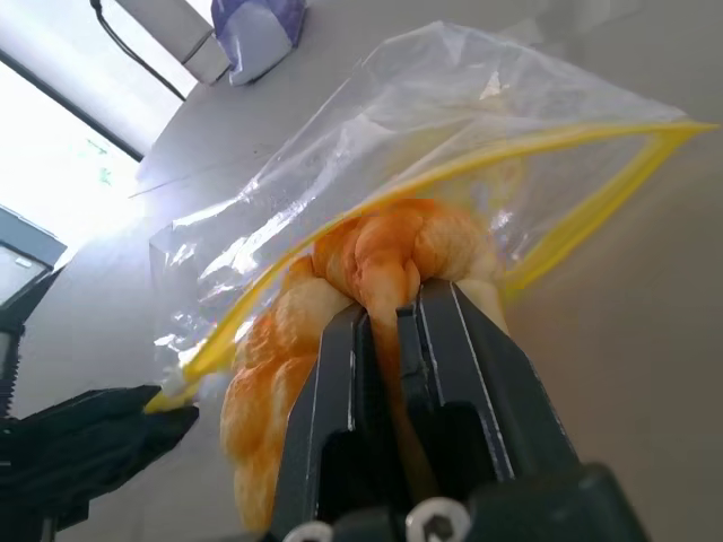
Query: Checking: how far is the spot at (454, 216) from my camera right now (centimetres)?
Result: Somewhere near 10.3 centimetres.
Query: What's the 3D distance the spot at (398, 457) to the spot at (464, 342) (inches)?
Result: ~0.9 inches
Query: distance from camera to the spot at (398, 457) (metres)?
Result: 0.071 metres, roughly.
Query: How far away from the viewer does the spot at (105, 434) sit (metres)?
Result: It's roughly 0.145 metres from the lens.
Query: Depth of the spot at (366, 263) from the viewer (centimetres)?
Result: About 9.4 centimetres.
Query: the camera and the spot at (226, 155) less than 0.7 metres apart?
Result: Yes
